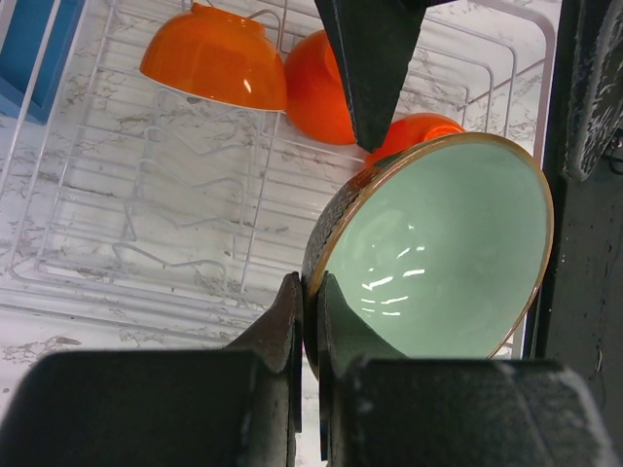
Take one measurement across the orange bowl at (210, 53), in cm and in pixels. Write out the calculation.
Real size ≈ 9.7 cm
Edge pixels: (155, 35), (285, 77)
Size in the image = √((285 − 155)² + (77 − 35)²) = 137 px
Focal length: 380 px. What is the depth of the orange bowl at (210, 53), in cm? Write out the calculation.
Depth = focal length × real size / size in the image = 380 × 9.7 / 137 = 26.9 cm
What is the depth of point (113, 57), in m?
0.366
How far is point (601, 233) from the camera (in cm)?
43.2
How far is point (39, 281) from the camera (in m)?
0.336
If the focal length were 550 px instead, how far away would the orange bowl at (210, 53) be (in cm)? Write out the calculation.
Depth = focal length × real size / size in the image = 550 × 9.7 / 137 = 38.9 cm
